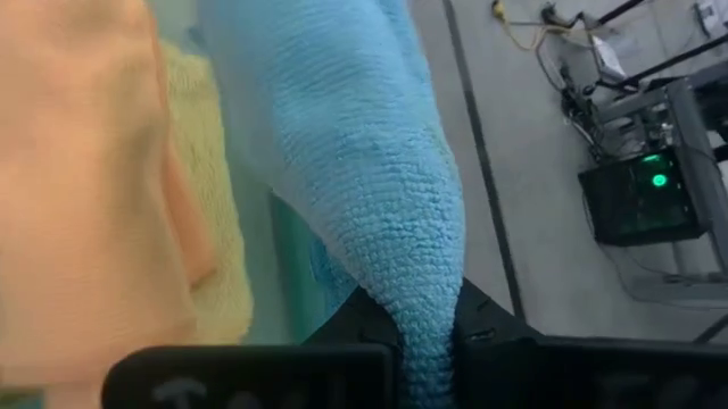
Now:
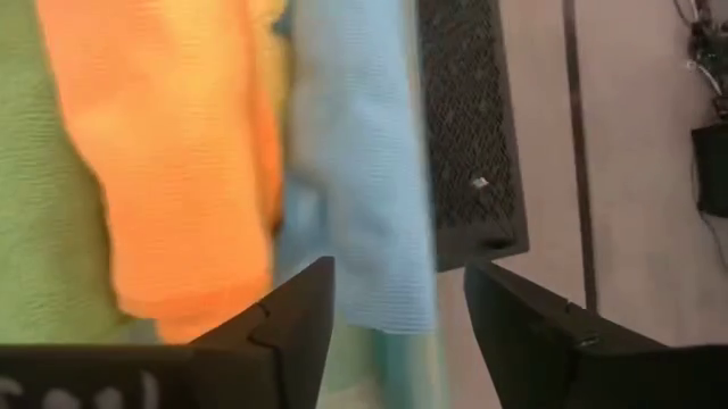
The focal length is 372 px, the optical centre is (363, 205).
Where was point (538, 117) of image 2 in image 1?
hidden
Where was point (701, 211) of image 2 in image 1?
[599, 244]
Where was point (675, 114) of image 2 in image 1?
[564, 162]
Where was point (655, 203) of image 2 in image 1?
[564, 240]
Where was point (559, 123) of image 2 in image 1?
[471, 176]
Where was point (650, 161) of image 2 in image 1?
[552, 204]
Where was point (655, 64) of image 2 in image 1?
[541, 122]
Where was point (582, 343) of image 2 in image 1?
on the gripper
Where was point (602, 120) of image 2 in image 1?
[507, 171]
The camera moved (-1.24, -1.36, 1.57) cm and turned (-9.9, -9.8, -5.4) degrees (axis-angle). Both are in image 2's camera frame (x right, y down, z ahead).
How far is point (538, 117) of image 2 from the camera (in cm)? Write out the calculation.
In image 1: hidden, so can't triangulate
Depth by eye ≈ 151.8 cm
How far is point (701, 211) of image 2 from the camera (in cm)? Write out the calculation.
In image 1: (599, 244)
Lens distortion: small
With the camera's turn undone = (599, 244) rotated by (9.9, 9.8, 5.4) degrees = (695, 209)
Disparity in x = 695 - 701 = -6 px, too small to triangulate
Depth by eye ≈ 197.5 cm
